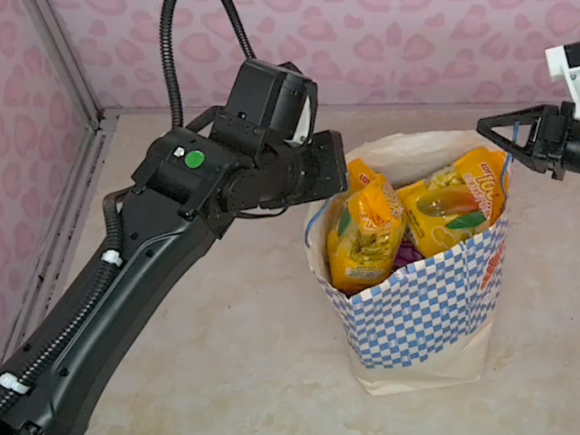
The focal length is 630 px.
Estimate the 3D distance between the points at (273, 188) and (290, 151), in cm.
4.7
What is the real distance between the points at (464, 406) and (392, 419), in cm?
10.2
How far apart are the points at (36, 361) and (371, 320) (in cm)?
38.3
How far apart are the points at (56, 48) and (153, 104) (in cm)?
20.8
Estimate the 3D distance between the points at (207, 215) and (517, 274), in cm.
66.4
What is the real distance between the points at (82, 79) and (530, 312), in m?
0.894
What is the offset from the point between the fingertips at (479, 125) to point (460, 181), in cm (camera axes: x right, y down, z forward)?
0.1, 6.7, 14.1
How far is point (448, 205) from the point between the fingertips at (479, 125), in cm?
15.8
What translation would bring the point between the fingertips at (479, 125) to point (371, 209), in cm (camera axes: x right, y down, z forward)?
-12.3, 9.8, 3.2
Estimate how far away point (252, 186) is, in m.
0.510
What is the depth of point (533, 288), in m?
0.988
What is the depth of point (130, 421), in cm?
85.7
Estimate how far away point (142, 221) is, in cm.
46.5
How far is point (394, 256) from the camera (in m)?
0.818
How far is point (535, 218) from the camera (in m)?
1.073
